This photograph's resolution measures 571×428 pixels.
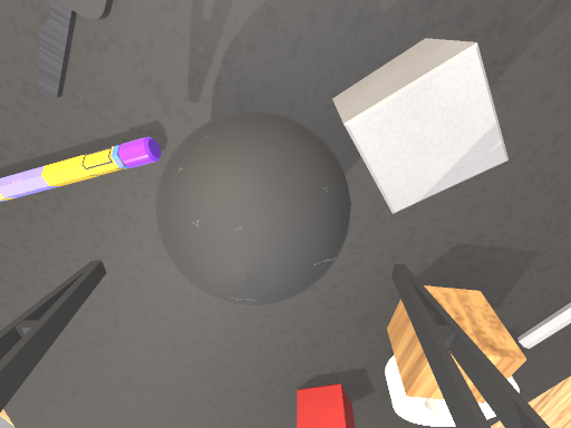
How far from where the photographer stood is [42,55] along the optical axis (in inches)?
3.56

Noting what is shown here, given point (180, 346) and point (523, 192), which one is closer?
point (523, 192)

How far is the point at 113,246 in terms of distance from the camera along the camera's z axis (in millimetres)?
137

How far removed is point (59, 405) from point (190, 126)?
0.28 m

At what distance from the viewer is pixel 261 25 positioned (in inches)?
3.39

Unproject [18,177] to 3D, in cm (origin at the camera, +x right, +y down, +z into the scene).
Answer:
(-10.4, -1.4, 11.1)

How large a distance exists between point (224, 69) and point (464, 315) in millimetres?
140

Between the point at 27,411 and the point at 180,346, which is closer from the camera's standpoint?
the point at 180,346

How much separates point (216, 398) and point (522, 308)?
8.21 inches

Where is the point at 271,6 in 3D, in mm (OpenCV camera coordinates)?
(-4, -61, 83)

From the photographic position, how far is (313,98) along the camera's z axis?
97 mm

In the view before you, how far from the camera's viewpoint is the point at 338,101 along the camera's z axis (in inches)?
3.48

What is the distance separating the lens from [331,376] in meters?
0.19

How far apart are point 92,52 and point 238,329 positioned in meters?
0.15

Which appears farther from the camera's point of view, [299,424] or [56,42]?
[299,424]

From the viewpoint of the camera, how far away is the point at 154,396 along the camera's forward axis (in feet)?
0.72

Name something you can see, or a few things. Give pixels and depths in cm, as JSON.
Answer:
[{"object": "pencil", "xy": [80, 168], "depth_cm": 10.6}, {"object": "cube", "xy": [424, 120], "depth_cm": 6.9}, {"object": "block", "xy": [323, 408], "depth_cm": 18.6}]

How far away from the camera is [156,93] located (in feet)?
0.32
